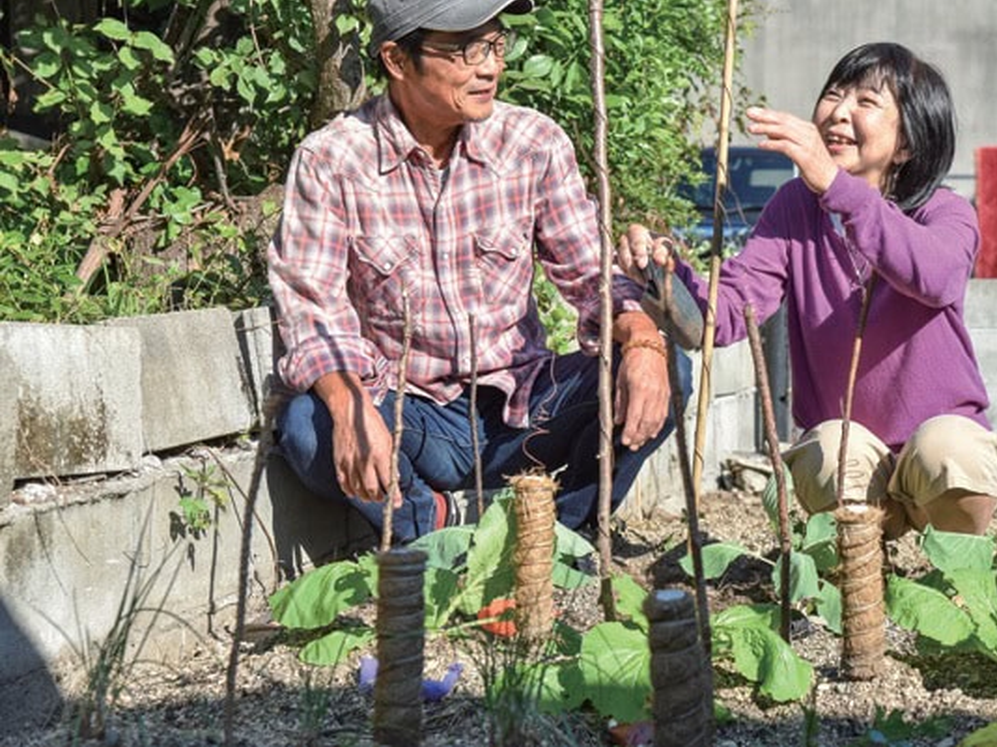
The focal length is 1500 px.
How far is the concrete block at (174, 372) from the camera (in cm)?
307.6
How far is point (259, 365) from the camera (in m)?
3.264
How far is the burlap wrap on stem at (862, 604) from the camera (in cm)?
255.1
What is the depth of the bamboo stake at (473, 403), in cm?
281.2
